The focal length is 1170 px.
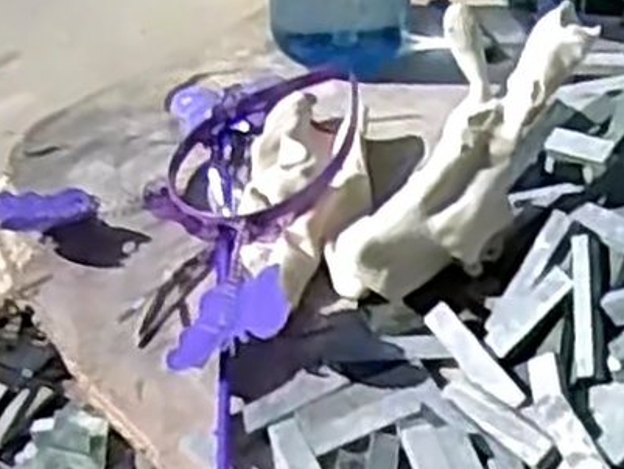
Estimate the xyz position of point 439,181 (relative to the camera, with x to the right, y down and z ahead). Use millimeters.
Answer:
(55, -23, 509)

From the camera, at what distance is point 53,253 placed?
0.563 metres

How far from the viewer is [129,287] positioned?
1.833 ft

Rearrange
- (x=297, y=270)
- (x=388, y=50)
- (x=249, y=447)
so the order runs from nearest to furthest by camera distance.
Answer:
(x=249, y=447)
(x=297, y=270)
(x=388, y=50)

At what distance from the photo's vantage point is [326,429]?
50.0cm

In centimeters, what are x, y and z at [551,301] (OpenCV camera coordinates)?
(10.2, 2.8, 50.6)

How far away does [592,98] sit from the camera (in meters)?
0.597

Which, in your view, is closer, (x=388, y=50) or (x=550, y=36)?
(x=550, y=36)

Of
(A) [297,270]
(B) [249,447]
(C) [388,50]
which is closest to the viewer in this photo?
(B) [249,447]

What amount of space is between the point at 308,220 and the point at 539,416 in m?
0.149

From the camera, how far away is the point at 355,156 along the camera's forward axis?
58.6cm

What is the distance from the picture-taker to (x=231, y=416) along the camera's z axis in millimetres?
500

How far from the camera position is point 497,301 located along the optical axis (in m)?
0.533

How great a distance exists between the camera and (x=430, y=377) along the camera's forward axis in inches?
20.28

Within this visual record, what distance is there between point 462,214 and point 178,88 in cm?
20.6

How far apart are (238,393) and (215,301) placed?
4.4 cm

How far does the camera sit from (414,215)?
1.683 feet

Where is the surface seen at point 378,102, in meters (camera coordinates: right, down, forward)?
(0.039, -0.077, 0.676)

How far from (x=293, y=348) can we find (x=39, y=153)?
0.593 ft

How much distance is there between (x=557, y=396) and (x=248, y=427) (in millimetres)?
129

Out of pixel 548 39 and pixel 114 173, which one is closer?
pixel 548 39

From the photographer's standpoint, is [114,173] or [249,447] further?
[114,173]
